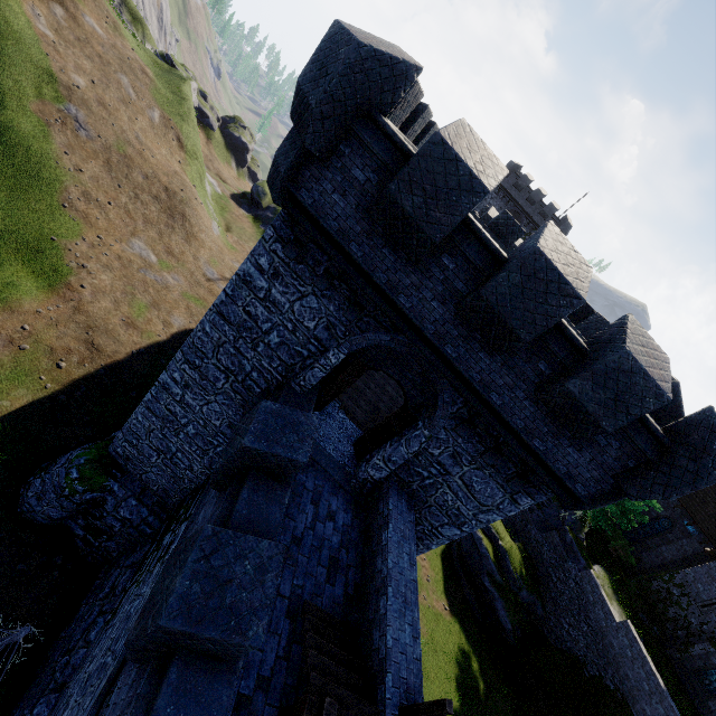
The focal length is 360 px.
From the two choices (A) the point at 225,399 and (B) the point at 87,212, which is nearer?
(A) the point at 225,399

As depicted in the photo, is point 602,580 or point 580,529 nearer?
point 602,580

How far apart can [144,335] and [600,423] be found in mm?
21675

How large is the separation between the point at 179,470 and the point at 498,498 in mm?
10673

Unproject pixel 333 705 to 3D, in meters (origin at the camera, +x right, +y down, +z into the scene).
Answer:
(-0.37, 5.38, 5.55)

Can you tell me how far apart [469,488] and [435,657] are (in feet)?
57.9

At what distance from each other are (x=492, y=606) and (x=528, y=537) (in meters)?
6.18

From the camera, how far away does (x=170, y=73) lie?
35750 millimetres

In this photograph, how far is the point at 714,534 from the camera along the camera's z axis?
1030 inches

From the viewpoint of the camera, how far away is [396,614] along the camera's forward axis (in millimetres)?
7633

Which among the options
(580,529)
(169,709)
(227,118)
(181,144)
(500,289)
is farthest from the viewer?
(227,118)

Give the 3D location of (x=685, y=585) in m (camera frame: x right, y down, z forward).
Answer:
(22.18, 15.43, 24.27)

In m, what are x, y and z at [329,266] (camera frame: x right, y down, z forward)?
(-0.64, -2.04, 8.00)

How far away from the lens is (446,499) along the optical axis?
33.0ft

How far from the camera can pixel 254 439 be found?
712cm

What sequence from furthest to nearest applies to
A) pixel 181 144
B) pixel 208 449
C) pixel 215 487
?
pixel 181 144, pixel 208 449, pixel 215 487

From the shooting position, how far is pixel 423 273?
7363 mm

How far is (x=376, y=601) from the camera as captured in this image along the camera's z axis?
26.2 feet

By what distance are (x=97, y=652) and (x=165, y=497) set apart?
16.0ft

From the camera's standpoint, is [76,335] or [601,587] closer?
[76,335]

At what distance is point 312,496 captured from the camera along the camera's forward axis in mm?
9344

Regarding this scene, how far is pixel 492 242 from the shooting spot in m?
6.83

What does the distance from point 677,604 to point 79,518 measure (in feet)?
116
